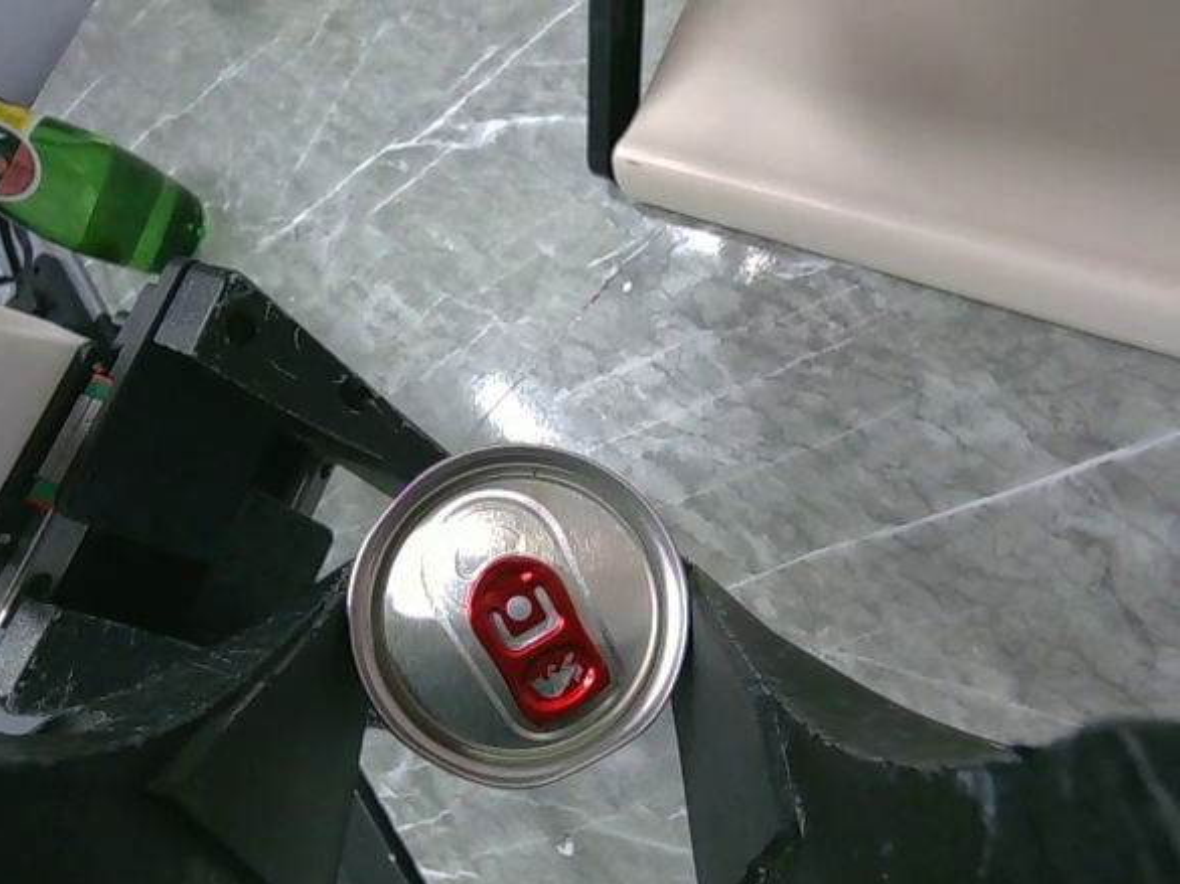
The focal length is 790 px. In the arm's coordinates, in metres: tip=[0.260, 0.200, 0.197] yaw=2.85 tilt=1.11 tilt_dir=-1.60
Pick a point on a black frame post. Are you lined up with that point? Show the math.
Black frame post: pixel (613, 81)
Where the gripper would land if it went straight down: (522, 577)
Error right in the image ≈ -0.041 m, after correcting for the viewing angle (in raw pixels, the point is right of the landing spot)
Error up in the image ≈ 0.208 m
Image right, in the arm's axes = (cos(yaw), sin(yaw)) = (cos(2.85), sin(2.85)) = (-0.958, 0.287)
Image up, in the arm's axes = (-sin(yaw), cos(yaw)) = (-0.287, -0.958)
Move = error right · image right + error up · image up = -0.041 · (-0.958, 0.287) + 0.208 · (-0.287, -0.958) = (-0.020, -0.211) m
New position = tip + move = (0.260, 0.200) + (-0.020, -0.211) = (0.240, -0.011) m
Length of the move = √((-0.020)² + (-0.211)²) = 0.212 m
Lined up (within 0.02 m)? 0.212 ≥ 0.02, so no
